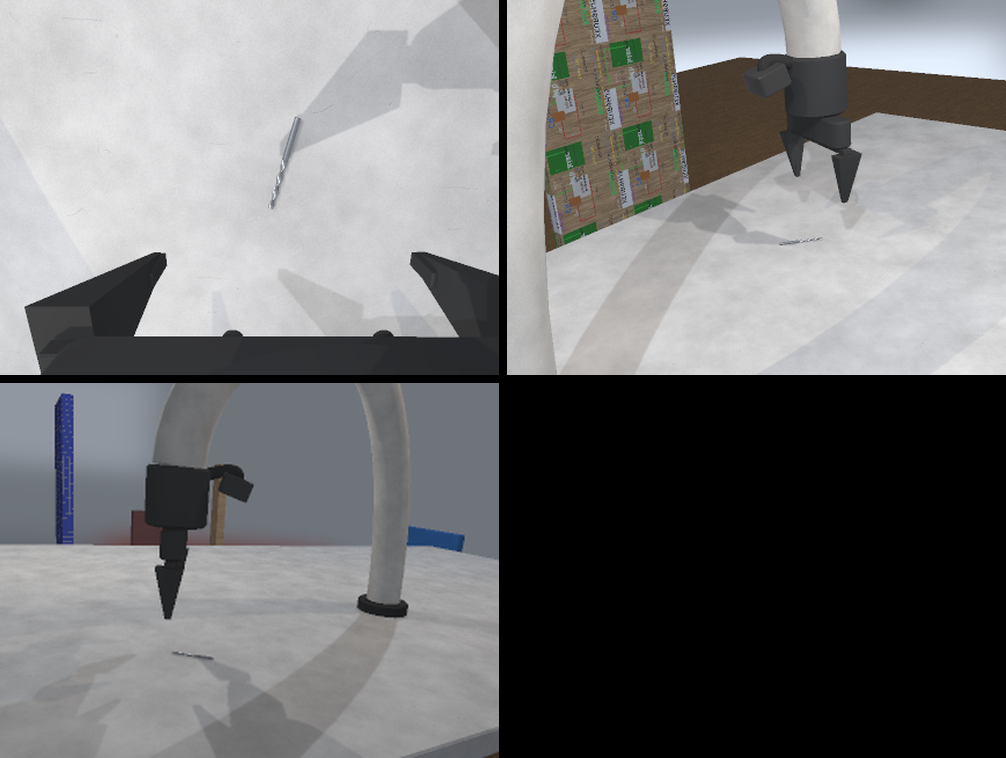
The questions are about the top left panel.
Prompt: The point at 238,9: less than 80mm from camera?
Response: no

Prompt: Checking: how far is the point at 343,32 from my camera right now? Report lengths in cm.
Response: That's 17.8cm.

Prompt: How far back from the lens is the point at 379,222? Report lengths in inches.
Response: Looks like 7.9in.

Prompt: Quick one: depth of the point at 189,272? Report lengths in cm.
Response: It's roughly 21.3cm from the lens.

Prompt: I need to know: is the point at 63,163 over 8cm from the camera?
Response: yes

